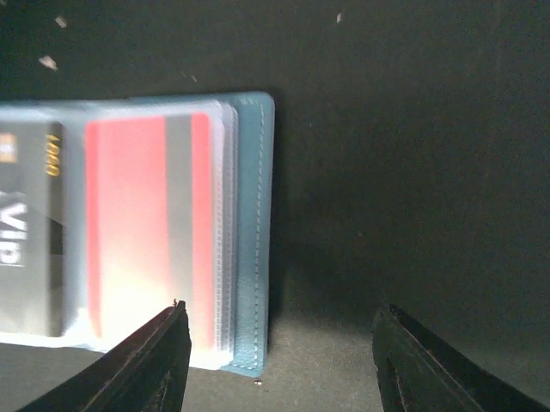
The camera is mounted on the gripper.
* **distance from camera to the spot at column 65, row 152 (mm):** 128
* **the spot at column 407, row 105 distance from viewpoint (mm):** 119
* **depth to the spot at column 328, row 248 (mm):** 125
* **the spot at column 167, row 142 depth from viewpoint (mm):** 120
* **line length the spot at column 482, row 190 to the spot at column 407, row 105 (mm):** 40
* **lens-to-spot at column 482, row 190 distance (mm):** 116
